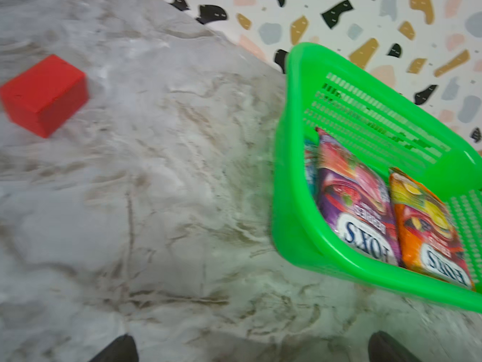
Work out how far the small red block at (41, 94) is from the camera's viewpoint. (Unit: metres) Return JSON. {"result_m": 0.181}
What is the maximum extent of the small red block at (41, 94) (metres)? Return JSON. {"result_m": 0.062}
